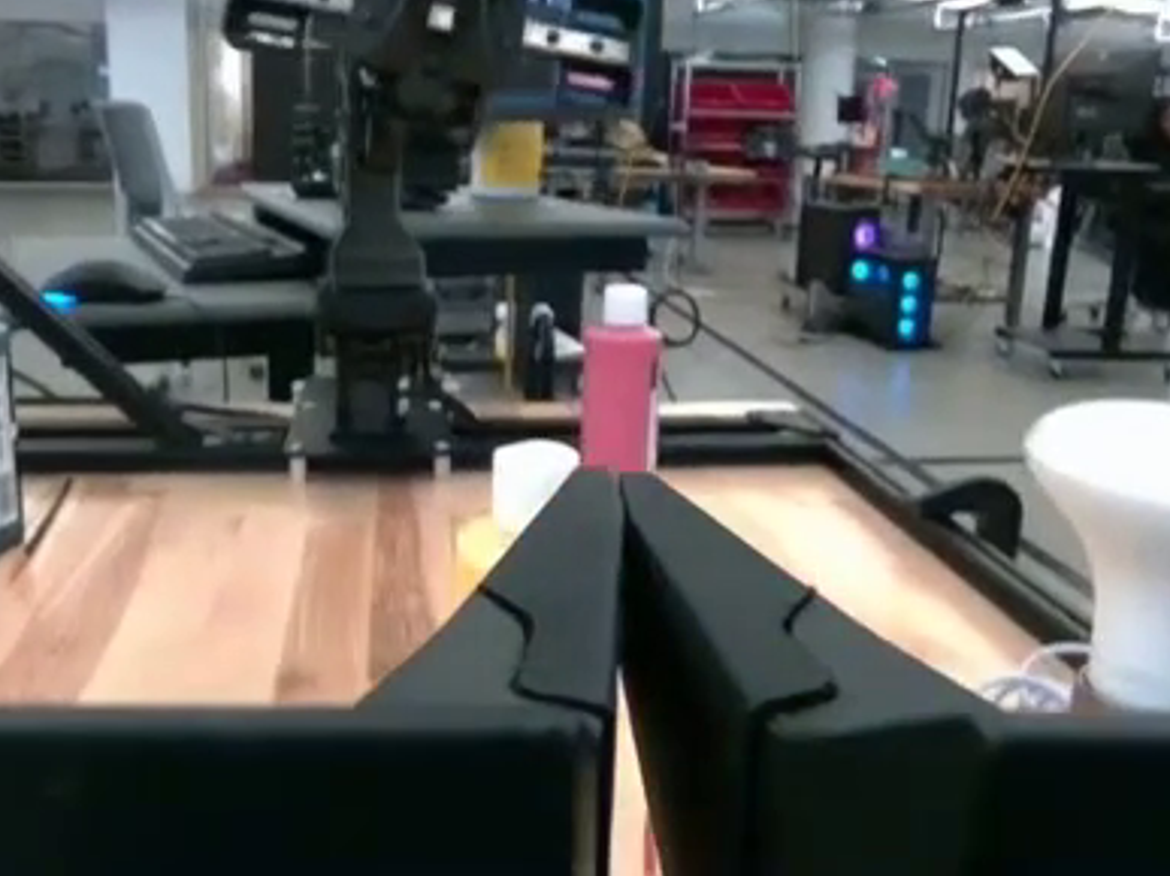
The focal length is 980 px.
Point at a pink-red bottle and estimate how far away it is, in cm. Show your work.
Position in the image: (621, 339)
Edge pixels: (586, 377), (658, 380)
Size in the image = √((658 - 586)² + (380 - 377)²) = 72 px
Real size ≈ 4.6 cm
Distance from the camera = focal length · real size / size in the image = 980 · 4.6 / 72 = 62.6 cm
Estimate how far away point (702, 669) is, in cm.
7.1
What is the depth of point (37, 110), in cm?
491.9
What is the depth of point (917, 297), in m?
4.99
